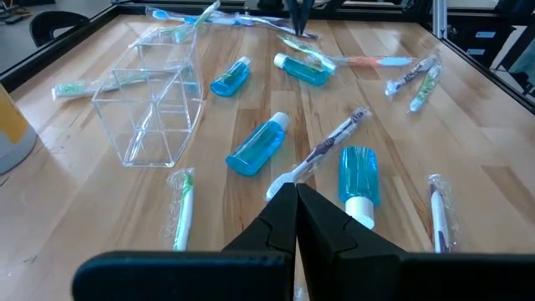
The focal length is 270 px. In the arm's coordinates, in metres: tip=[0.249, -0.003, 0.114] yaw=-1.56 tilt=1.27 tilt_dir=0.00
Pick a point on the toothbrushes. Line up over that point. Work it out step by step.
Toothbrushes: at (182, 210)
Going straight down, the gripper lands: below the image
Error right in the image: about -0.085 m
Error up in the image: about 0.085 m
Image right, in the arm's axes = (cos(yaw), sin(yaw)) = (cos(-1.56), sin(-1.56)) = (0.011, -1.000)
Image up, in the arm's axes = (-sin(yaw), cos(yaw)) = (1.000, 0.011)
Move = error right * image right + error up * image up = -0.085 * (0.011, -1.000) + 0.085 * (1.000, 0.011) = (0.084, 0.086) m
New position = tip + move = (0.249, -0.003) + (0.084, 0.086) = (0.333, 0.083) m
Distance to move = sqrt(0.084^2 + 0.086^2) = 0.120 m
Lined up already (within 0.02 m)? 0.120 >= 0.02, so no
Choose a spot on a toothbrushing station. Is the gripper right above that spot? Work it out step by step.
Toothbrushing station: at (155, 104)
Going straight down, the gripper lands: below the image
Error right in the image: about -0.165 m
Error up in the image: about 0.259 m
Image right, in the arm's axes = (cos(yaw), sin(yaw)) = (cos(-1.56), sin(-1.56)) = (0.011, -1.000)
Image up, in the arm's axes = (-sin(yaw), cos(yaw)) = (1.000, 0.011)
Move = error right * image right + error up * image up = -0.165 * (0.011, -1.000) + 0.259 * (1.000, 0.011) = (0.257, 0.168) m
New position = tip + move = (0.249, -0.003) + (0.257, 0.168) = (0.506, 0.165) m
Distance to move = sqrt(0.257^2 + 0.168^2) = 0.307 m
Lined up (within 0.02 m)? 0.307 >= 0.02, so no
